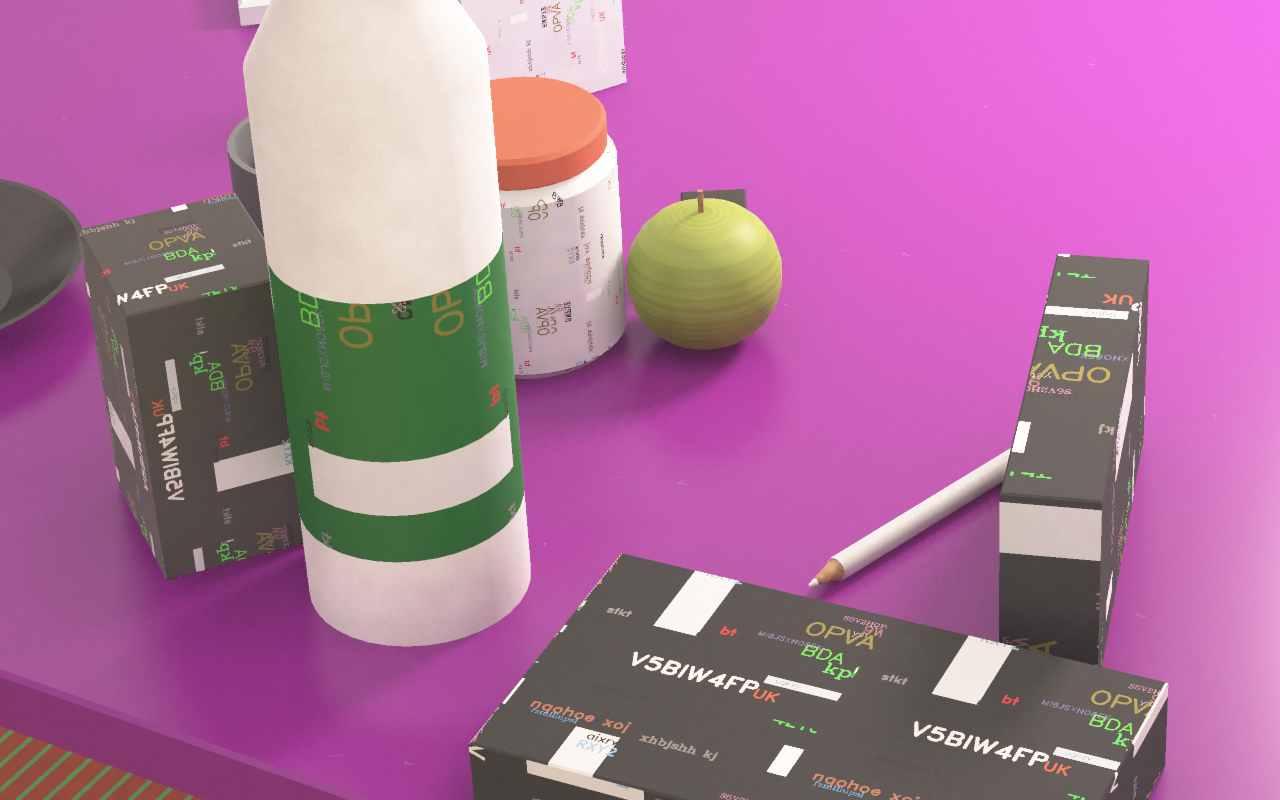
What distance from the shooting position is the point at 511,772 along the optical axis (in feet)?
4.032

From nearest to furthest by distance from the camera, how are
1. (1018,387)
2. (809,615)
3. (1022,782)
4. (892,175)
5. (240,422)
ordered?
(1022,782), (809,615), (240,422), (1018,387), (892,175)

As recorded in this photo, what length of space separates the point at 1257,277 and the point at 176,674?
519 millimetres

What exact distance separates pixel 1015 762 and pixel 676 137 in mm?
545

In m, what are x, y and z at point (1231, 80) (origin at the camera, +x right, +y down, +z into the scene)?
(0.287, -0.155, 1.695)

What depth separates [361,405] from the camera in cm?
128.6

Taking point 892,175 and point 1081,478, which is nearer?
point 1081,478

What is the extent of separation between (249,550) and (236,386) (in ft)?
0.254

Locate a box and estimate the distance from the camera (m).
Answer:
(193, 382), 1.349 m

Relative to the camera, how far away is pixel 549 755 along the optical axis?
4.010ft

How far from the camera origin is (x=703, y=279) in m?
1.475

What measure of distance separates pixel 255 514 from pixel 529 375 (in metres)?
0.160

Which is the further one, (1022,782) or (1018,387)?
(1018,387)

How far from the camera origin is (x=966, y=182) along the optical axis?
5.332ft

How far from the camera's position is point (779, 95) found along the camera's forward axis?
5.598 feet

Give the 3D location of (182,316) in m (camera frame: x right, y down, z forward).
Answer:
(-0.175, -0.032, 1.332)

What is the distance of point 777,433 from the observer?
4.779ft

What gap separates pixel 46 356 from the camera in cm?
153.8
